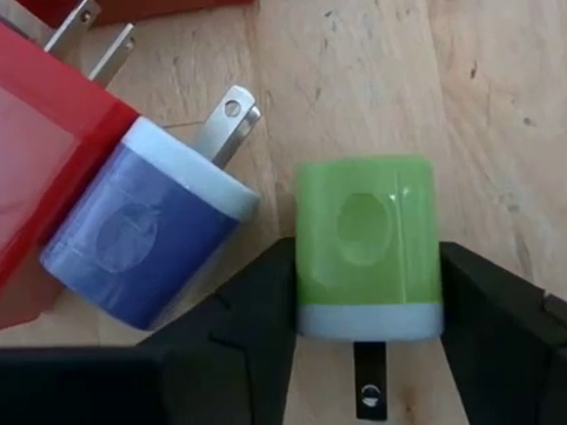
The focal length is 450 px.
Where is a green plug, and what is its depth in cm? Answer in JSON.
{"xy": [367, 243], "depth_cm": 8.2}
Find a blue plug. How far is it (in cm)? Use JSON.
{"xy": [146, 235], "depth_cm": 8.3}
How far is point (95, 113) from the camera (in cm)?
8.6
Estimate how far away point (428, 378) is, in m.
0.108
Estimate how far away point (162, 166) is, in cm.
8.3
